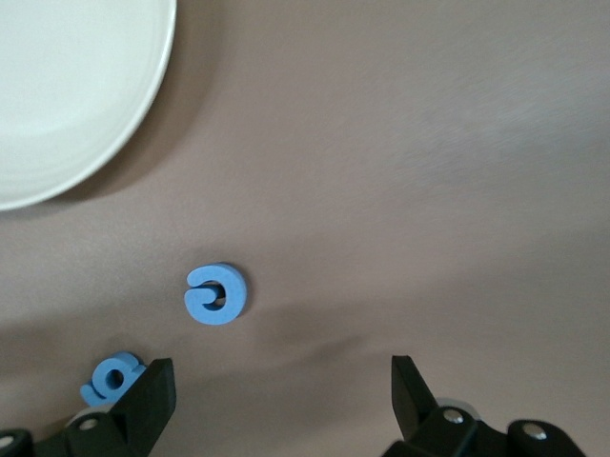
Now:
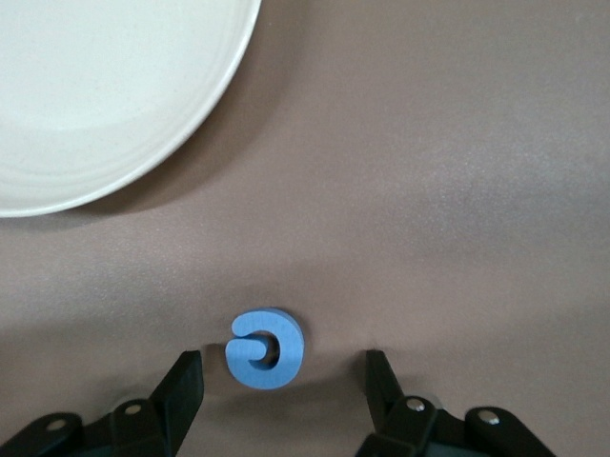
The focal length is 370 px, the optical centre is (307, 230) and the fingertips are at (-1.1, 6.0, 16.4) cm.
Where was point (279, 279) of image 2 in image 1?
[223, 240]
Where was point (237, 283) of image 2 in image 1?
[190, 246]
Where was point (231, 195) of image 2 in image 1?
[176, 176]
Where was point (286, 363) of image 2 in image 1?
[231, 303]
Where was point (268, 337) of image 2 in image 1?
[216, 285]
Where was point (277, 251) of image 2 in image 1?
[219, 218]
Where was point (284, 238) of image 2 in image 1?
[223, 207]
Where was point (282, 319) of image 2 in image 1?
[225, 270]
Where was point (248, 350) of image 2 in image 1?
[201, 297]
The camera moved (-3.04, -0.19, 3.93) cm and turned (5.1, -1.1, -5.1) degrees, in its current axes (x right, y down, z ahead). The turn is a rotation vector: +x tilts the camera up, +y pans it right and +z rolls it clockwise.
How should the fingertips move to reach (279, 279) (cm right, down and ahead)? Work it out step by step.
In image 1: (223, 240)
Lens distortion: small
With the camera's turn undone = (223, 240) rotated by (-5.1, 1.1, 5.1) degrees = (228, 266)
Parallax in x = 228 - 279 = -51 px
Pixels from centre = 228 - 307 = -79 px
Depth = (focal length × move right - pixels from centre × move ahead) / parallax = (370 × (-3.04) - (-79) × 3.93) / (-51) = (-1124.8 - (-310.47)) / (-51) = -814.33 / (-51) = 16.0 cm
Right of the camera = (x - centre x) × depth / focal length = (279 - 307) × 16.0 / 370 = -1.2 cm
Down from the camera = (y - centre y) × depth / focal length = (279 - 230) × 16.0 / 370 = 2.1 cm
From the fingertips = (right, down, depth) - fingertips = (-1.2, 2.1, 16.0) - (-1.1, 6.0, 16.4) = (-0.1, -3.9, -0.4) cm
Is that point where the fingertips would close? no
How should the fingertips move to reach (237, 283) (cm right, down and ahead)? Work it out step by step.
In image 1: (190, 246)
Lens distortion: small
With the camera's turn undone = (190, 246) rotated by (-5.1, 1.1, 5.1) degrees = (195, 269)
Parallax in x = 195 - 237 = -42 px
Pixels from centre = 195 - 307 = -112 px
Depth = (focal length × move right - pixels from centre × move ahead) / parallax = (370 × (-3.04) - (-112) × 3.93) / (-42) = (-1124.8 - (-440.16)) / (-42) = -684.64 / (-42) = 16.3 cm
Right of the camera = (x - centre x) × depth / focal length = (237 - 307) × 16.3 / 370 = -3.1 cm
Down from the camera = (y - centre y) × depth / focal length = (283 - 230) × 16.3 / 370 = 2.3 cm
From the fingertips = (right, down, depth) - fingertips = (-3.1, 2.3, 16.3) - (-1.1, 6.0, 16.4) = (-2.0, -3.7, -0.1) cm
Is that point where the fingertips would close? no
